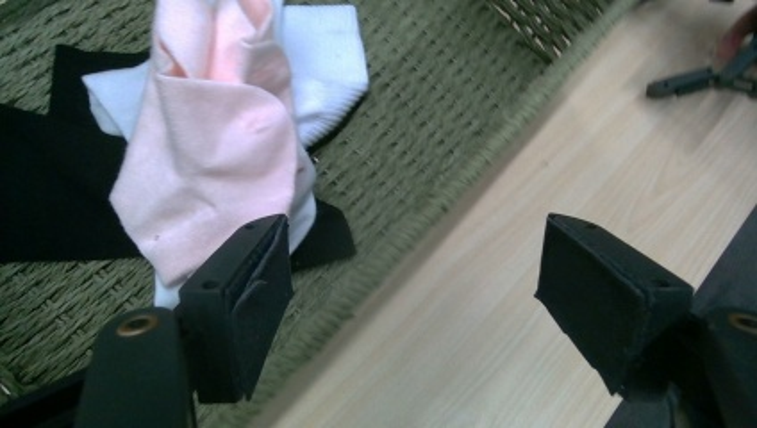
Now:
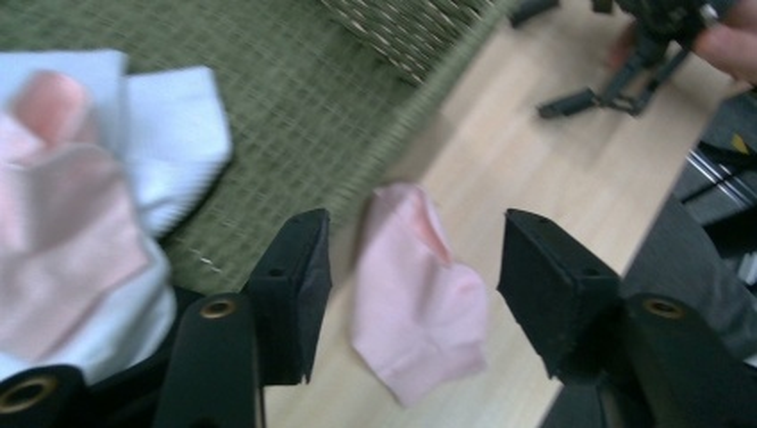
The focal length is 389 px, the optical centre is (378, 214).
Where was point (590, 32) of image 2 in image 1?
[700, 20]
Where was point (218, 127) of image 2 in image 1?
[358, 60]
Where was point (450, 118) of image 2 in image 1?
[562, 85]
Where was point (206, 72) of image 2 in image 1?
[352, 9]
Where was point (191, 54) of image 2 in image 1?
out of view
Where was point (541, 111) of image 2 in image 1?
[648, 90]
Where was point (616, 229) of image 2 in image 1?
[715, 212]
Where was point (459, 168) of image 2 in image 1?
[568, 133]
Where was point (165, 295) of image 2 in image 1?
[310, 200]
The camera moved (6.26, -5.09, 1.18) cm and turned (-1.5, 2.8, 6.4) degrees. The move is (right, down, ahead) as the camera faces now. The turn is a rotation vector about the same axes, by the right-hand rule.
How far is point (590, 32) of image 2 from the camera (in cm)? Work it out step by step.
Same point in image 1: (700, 20)
Lens distortion: small
Corrected for the turn = (700, 20) rotated by (1.5, -2.8, -6.4) degrees = (650, -19)
Disparity in x = 650 - 590 = 60 px
Pixels from centre = 650 - 378 = 272 px
Depth = (focal length * move right - pixels from centre * move ahead) / disparity = (389 * 6.26 - 272 * 1.18) / 60 = (2435.14 - 320.96) / 60 = 2114.18 / 60 = 35.2 cm
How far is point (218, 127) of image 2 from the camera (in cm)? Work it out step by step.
Same point in image 1: (358, 60)
Lens distortion: small
Corrected for the turn = (358, 60) rotated by (1.5, -2.8, -6.4) degrees = (321, 52)
Disparity in x = 321 - 218 = 103 px
Pixels from centre = 321 - 378 = -57 px
Depth = (focal length * move right - pixels from centre * move ahead) / disparity = (389 * 6.26 - (-57) * 1.18) / 103 = (2435.14 - (-67.26)) / 103 = 2502.4 / 103 = 24.3 cm
